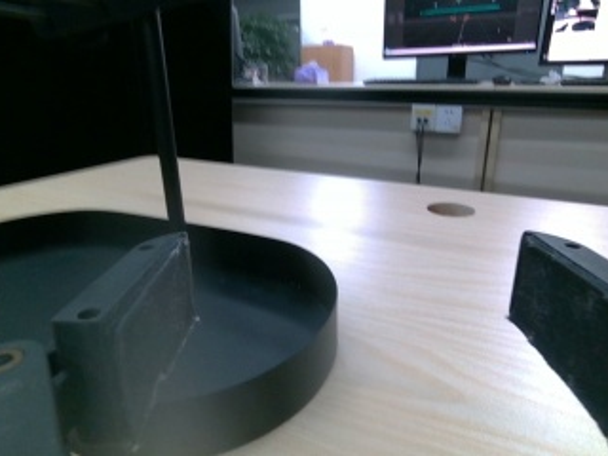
How far back from the lens is pixel (42, 139)?
94.0 centimetres

Looking at this photo, is pixel (323, 232) or the tray at pixel (295, 333) farther from where the picture was taken?
pixel (323, 232)

need distance pixel (143, 352) to the tray at pixel (295, 333)
15.4 centimetres

How far away does the table at pixel (447, 314) sit from the point where this was shot?
24.2 centimetres

What is the depth value of pixel (314, 143)?
166.2 centimetres

what depth is pixel (360, 90) at
136.3 centimetres

I want to know how far pixel (475, 152) is from the camera.
135.3 centimetres

